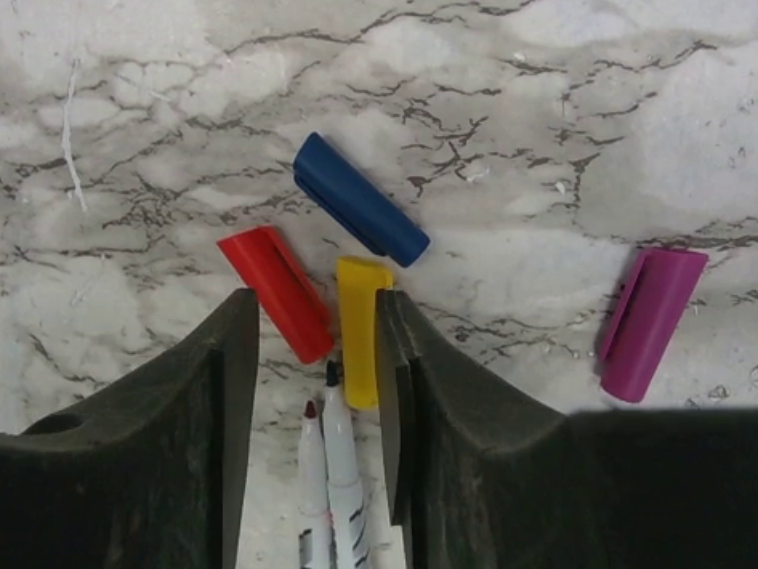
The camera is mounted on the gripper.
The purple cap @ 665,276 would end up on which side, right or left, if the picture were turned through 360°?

Right.

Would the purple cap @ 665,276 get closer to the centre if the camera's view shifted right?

Yes.

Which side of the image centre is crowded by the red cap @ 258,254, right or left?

Left.

